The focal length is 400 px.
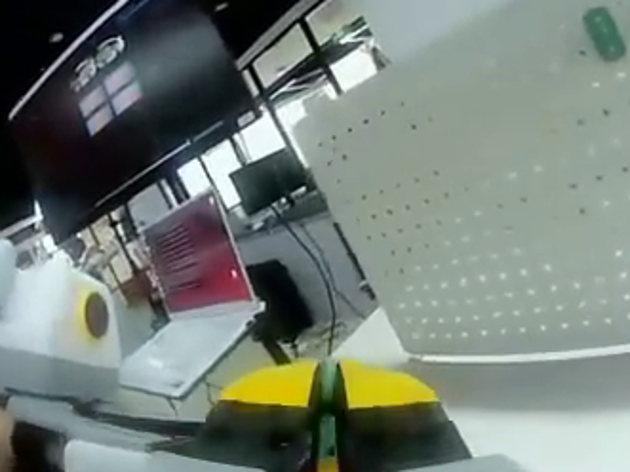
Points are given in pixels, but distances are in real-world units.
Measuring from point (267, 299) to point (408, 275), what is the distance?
2387mm

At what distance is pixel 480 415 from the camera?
39.3cm

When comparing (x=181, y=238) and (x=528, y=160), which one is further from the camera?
(x=181, y=238)

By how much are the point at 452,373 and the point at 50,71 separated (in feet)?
3.102

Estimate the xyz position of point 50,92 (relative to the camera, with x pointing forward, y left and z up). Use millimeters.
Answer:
(703, 586, 290)

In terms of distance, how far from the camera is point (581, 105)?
262 millimetres

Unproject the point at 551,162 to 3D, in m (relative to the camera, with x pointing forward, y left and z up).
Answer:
(0.305, -0.206, 0.057)

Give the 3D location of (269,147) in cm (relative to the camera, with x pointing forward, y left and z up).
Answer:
(525.5, 61.0, 117.1)

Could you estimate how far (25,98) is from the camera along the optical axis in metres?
0.722

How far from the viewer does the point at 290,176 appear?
9.856 feet

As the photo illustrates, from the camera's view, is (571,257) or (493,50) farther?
(571,257)

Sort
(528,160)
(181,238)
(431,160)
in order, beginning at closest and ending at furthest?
(528,160), (431,160), (181,238)

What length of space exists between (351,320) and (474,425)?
8.042ft

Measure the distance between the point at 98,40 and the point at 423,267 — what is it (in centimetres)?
71.9

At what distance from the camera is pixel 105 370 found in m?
0.170

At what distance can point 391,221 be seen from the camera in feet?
1.518

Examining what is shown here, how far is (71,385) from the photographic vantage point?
144mm

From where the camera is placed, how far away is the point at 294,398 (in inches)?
3.52

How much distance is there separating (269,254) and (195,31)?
236.6 cm

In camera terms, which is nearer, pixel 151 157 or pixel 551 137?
pixel 551 137

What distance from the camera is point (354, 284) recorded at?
2663 mm

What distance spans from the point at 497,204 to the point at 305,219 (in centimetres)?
229.7

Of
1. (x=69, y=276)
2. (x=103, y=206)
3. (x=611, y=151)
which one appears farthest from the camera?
(x=103, y=206)
